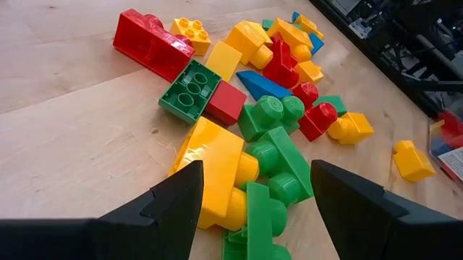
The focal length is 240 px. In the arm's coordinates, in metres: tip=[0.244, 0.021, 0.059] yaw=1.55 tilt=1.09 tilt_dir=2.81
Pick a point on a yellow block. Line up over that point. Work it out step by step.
Yellow block: pixel (213, 170)
Spot straight below the gripper: (213, 202)
Error right in the image: about -0.001 m
Error up in the image: about 0.021 m
Image right, in the arm's axes = (cos(yaw), sin(yaw)) = (cos(1.55), sin(1.55)) = (0.021, 1.000)
Image up, in the arm's axes = (-sin(yaw), cos(yaw)) = (-1.000, 0.021)
Move = error right * image right + error up * image up = -0.001 * (0.021, 1.000) + 0.021 * (-1.000, 0.021) = (-0.021, -0.001) m
Goal = tip + move = (0.244, 0.021) + (-0.021, -0.001) = (0.223, 0.020) m
Length of the move = sqrt((-0.021)^2 + (-0.001)^2) = 0.021 m
Lined up before the move (within 0.02 m)? 0.021 >= 0.02, so no
